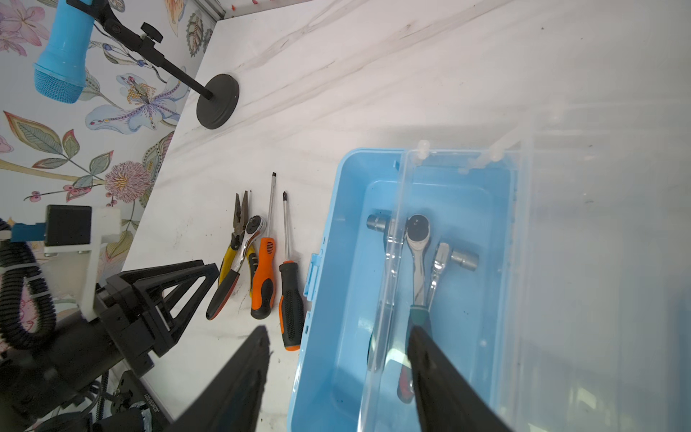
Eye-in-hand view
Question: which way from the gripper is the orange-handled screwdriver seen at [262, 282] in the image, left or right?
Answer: left

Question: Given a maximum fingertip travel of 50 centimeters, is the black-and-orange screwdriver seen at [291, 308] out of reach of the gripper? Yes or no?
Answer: no

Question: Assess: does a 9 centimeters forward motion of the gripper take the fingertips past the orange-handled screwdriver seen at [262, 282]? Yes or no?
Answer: no

